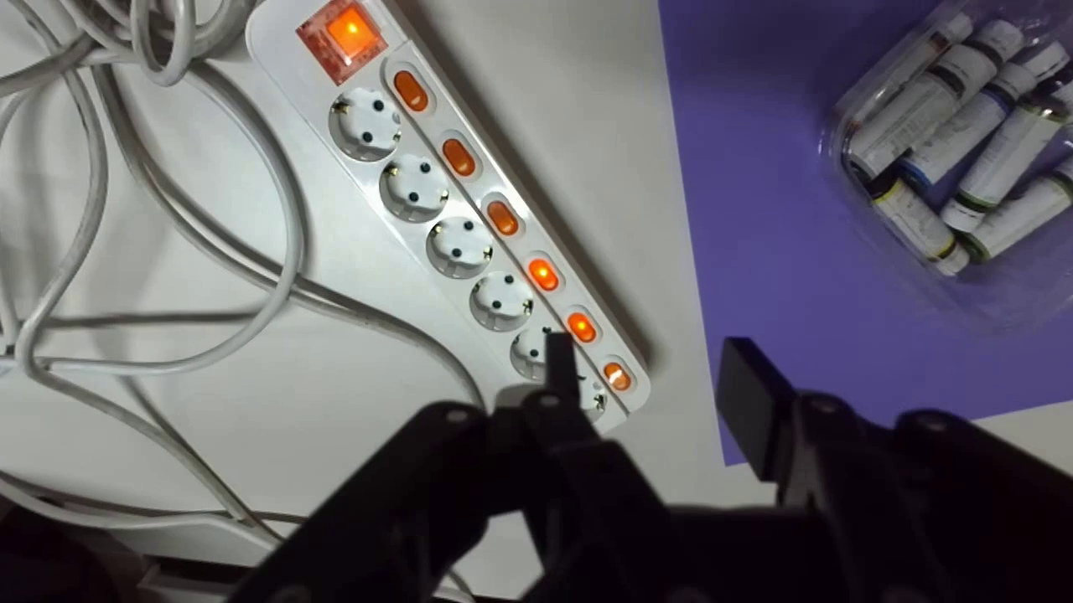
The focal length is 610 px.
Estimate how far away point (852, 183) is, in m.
0.36
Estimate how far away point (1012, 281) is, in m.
0.41
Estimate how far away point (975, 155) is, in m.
0.36
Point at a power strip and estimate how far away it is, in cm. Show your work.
Pixel: (337, 48)
Opposite edges: (401, 245), (503, 165)
Apparent size = √((503 − 401)² + (245 − 165)²) = 130 px
True size ≈ 7.5 cm
Depth = focal length × true size / apparent size = 610 × 7.5 / 130 = 35.2 cm
